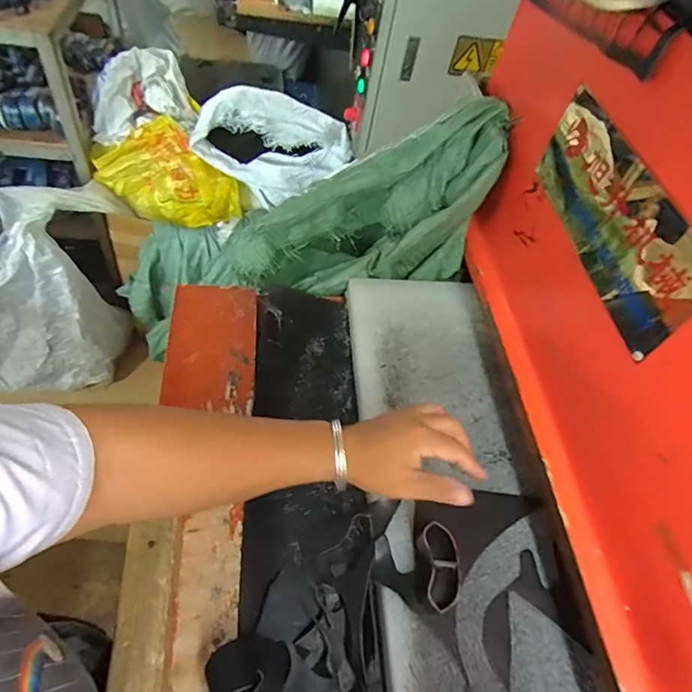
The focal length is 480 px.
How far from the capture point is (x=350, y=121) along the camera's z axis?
3.890ft

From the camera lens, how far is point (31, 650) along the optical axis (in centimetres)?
23.8

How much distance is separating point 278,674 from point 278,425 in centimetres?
21.4

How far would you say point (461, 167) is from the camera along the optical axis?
65.8cm

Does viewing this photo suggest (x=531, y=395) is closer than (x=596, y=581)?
No

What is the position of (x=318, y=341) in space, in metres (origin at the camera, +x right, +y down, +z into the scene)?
(-0.038, -0.007, 0.661)

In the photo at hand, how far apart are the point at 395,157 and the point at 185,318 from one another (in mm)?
359

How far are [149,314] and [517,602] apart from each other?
118.7 cm

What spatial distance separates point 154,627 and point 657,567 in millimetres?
432

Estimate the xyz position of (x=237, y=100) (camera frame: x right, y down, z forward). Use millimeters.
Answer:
(-251, -569, 1108)

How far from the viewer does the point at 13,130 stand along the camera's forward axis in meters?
1.10

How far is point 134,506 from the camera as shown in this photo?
359 millimetres

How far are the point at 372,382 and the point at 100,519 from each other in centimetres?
34.4

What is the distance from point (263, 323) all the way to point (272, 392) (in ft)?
0.32

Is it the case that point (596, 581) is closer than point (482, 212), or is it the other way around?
point (596, 581)

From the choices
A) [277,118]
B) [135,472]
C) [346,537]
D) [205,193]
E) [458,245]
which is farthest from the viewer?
[205,193]

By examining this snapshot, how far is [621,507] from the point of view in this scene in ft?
1.46

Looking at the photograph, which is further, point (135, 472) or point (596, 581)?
point (596, 581)

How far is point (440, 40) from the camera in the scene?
3.317 ft

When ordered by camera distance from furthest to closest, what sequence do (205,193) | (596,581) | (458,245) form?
1. (205,193)
2. (458,245)
3. (596,581)

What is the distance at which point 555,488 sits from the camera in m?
0.49

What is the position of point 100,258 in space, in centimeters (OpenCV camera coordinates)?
(-75.8, -27.0, 147.5)

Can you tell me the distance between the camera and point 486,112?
62.1 centimetres
